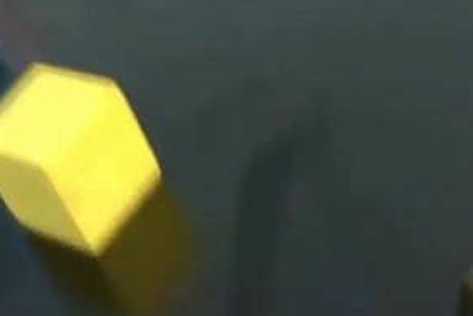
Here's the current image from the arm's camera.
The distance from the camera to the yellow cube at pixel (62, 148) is 25.6 cm.
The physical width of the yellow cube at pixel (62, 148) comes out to 4.8 cm.
